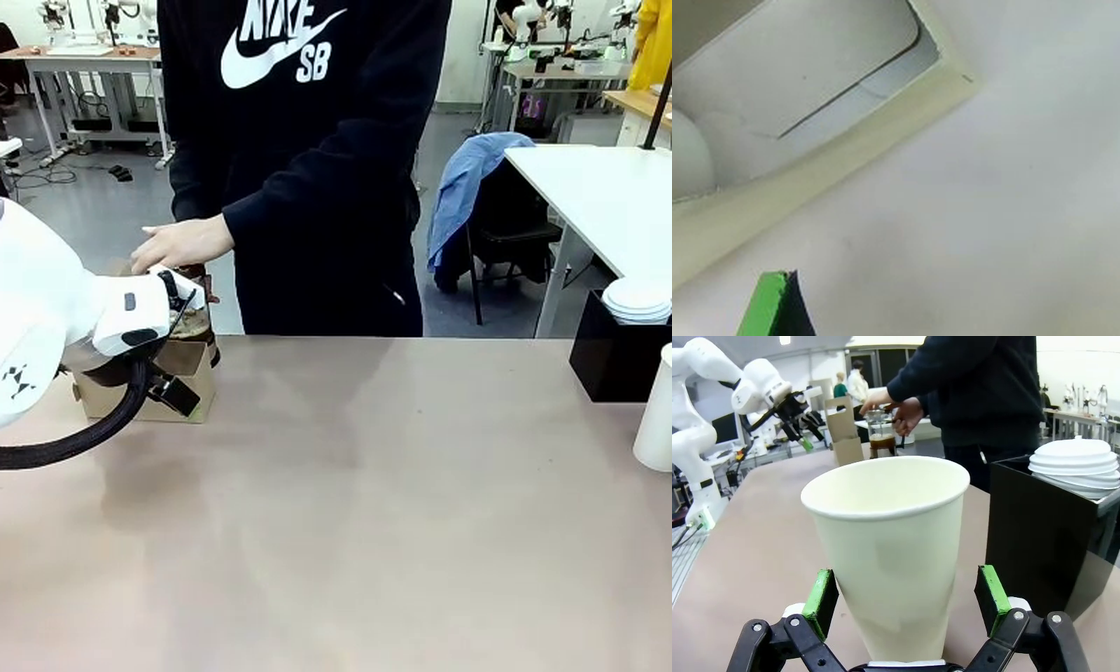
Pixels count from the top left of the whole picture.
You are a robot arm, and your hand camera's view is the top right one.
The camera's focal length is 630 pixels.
Let me know the depth of the point at (x=805, y=221).
a: 0.078 m b: 0.142 m c: 0.259 m d: 0.472 m
c
How far from the camera would you say the point at (x=981, y=210) is?
a: 0.402 m b: 0.240 m
b
How far away does the point at (x=859, y=176) sit from the point where this was shot?
a: 0.131 m b: 0.253 m
b
Report the depth value at the point at (x=1112, y=185).
a: 0.227 m b: 0.154 m
a
What depth would a depth sensor at the camera report for the point at (x=904, y=153)?
a: 0.407 m b: 0.248 m
b
Can you tell how far the point at (x=984, y=274) is from the camera?
a: 0.113 m b: 0.240 m
b
What distance is the point at (x=805, y=196) from the camera at?
a: 0.235 m b: 0.113 m c: 1.015 m d: 0.489 m
a
